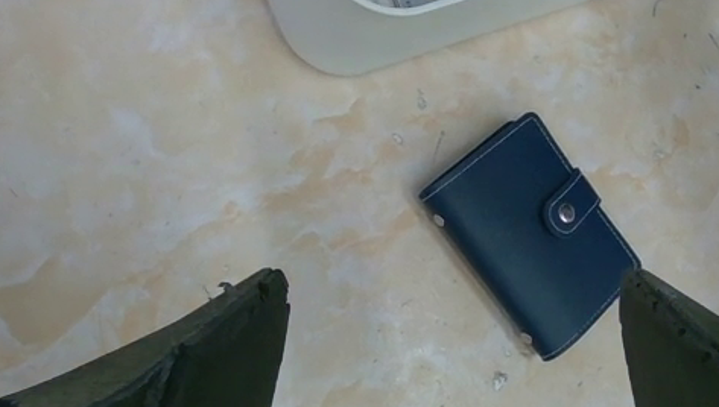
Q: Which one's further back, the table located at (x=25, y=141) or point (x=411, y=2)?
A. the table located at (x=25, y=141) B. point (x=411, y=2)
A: B
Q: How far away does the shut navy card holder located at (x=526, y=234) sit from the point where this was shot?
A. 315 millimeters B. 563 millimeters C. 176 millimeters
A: A
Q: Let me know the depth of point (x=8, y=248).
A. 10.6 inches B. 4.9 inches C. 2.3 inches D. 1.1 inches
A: A
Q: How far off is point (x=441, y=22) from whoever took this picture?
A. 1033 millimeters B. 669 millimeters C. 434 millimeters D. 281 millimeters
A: D
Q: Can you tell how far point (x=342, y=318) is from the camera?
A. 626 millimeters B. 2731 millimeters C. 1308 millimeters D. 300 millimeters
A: D
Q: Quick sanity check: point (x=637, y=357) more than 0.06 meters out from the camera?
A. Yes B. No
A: A
